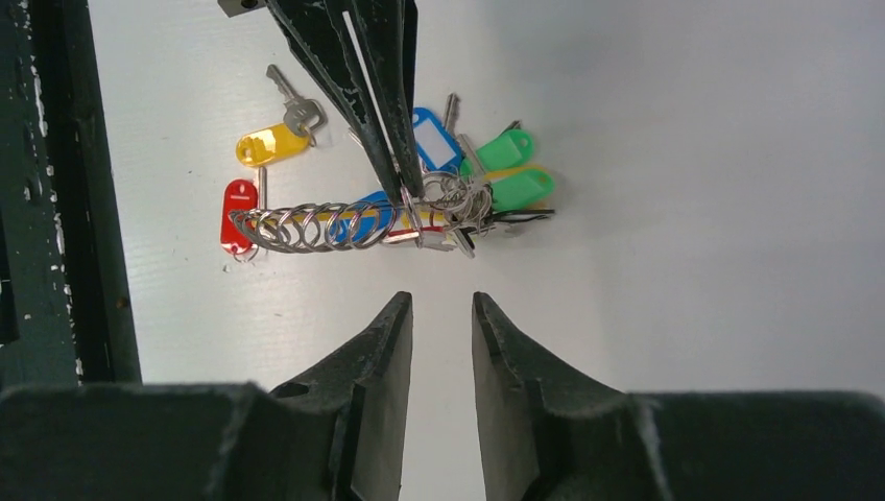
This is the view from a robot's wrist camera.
Suppose the red-tagged key @ x=241, y=193 gets bumped rightward in the photo. Does that move it toward the centre?
=> yes
To slide the blue tag @ x=440, y=153 away from the red-tagged key @ x=241, y=193, which way do I push it, left or right, from the camera's view?
=> right
To get the yellow-tagged key @ x=268, y=145 sliding toward the blue tag @ x=440, y=153, which side of it do I hit, left or right, camera view?
=> left
Should someone behind the camera, looking the same way, grab the yellow-tagged key @ x=268, y=145 with their right or left hand to avoid reaching across their body?
=> left
